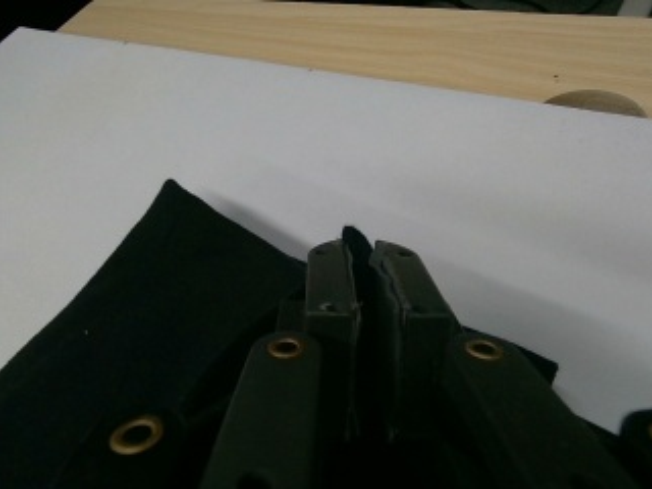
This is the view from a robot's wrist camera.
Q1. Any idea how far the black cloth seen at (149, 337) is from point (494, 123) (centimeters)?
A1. 17.4 centimeters

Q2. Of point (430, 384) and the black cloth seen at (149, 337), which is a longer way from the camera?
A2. the black cloth seen at (149, 337)

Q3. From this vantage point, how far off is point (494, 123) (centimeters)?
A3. 20.1 centimeters

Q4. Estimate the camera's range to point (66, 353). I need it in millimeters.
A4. 177 millimeters

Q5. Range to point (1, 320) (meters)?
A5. 0.223 meters

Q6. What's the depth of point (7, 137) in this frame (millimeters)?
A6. 339 millimeters

